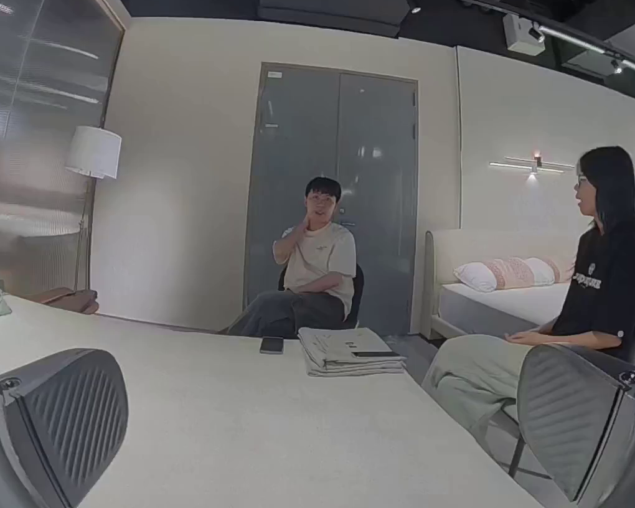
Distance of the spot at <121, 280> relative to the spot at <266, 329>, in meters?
1.9
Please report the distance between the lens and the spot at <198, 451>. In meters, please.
0.6
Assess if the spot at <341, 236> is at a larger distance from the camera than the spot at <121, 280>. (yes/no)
no
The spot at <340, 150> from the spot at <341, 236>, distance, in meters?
1.2
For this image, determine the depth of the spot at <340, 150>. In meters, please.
2.9
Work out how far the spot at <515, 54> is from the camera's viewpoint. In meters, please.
3.0
